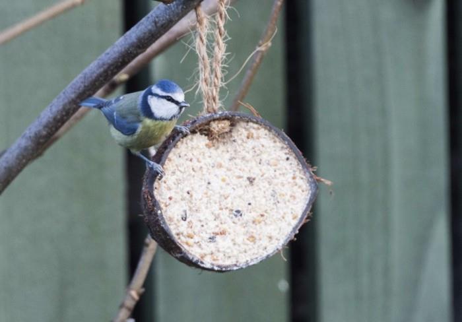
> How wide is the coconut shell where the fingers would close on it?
About 109mm across.
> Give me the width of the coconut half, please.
It's about 117mm across.
